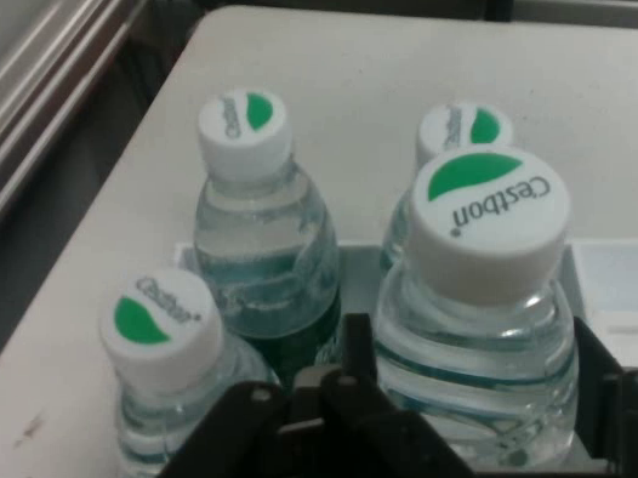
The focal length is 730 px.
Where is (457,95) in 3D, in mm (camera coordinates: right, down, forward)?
(103, -107, 540)

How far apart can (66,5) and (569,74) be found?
1.634 ft

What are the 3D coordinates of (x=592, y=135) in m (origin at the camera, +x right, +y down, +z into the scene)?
(0.189, -0.072, 0.502)

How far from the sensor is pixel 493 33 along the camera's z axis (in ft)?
1.921

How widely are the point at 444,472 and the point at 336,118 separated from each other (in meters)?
0.453

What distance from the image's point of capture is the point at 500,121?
9.35 inches

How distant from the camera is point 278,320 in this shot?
0.297 m

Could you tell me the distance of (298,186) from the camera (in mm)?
271

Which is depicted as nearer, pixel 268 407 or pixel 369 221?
pixel 268 407

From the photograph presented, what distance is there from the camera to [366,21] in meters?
0.610

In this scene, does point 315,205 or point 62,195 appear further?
point 62,195

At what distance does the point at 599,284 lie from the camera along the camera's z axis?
1.159 feet

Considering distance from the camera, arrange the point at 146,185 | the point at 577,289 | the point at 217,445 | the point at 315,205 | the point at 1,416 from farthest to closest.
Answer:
1. the point at 146,185
2. the point at 1,416
3. the point at 577,289
4. the point at 315,205
5. the point at 217,445

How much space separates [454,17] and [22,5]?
1.360 feet

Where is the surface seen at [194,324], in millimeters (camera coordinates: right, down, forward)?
(-33, 23, 199)

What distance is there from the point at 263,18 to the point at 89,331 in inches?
12.62

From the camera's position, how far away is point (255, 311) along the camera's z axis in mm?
293

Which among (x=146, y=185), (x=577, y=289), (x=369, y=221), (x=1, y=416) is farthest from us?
(x=146, y=185)

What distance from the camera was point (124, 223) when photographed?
1.594 feet

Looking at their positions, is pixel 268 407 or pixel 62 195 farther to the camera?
pixel 62 195

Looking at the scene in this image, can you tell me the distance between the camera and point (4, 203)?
0.636 meters

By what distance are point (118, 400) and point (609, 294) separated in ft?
0.793

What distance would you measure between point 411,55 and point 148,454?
427mm
